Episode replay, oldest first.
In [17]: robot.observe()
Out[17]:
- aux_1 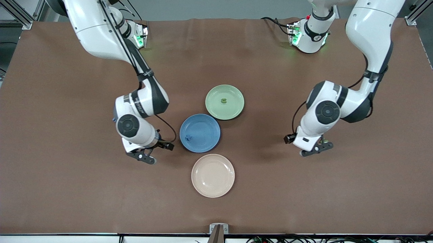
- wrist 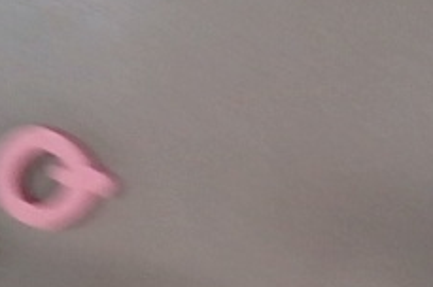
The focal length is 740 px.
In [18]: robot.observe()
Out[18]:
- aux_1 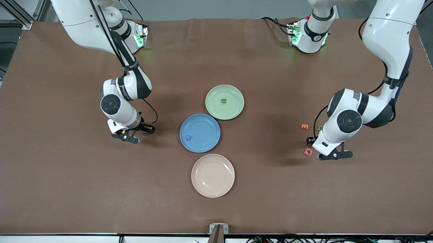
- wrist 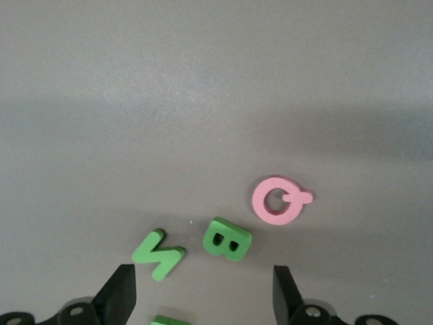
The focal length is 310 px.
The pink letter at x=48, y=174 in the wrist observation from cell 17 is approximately 37 millimeters in width.
